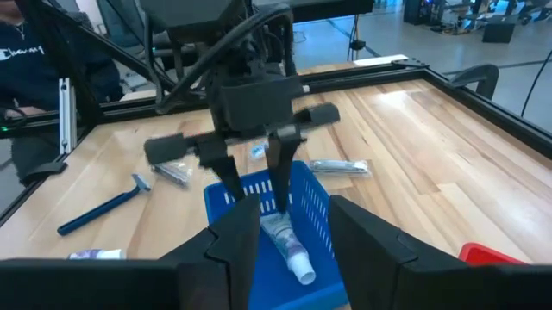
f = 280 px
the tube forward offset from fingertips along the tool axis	11.8 cm.
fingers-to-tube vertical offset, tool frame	Down by 11.3 cm.
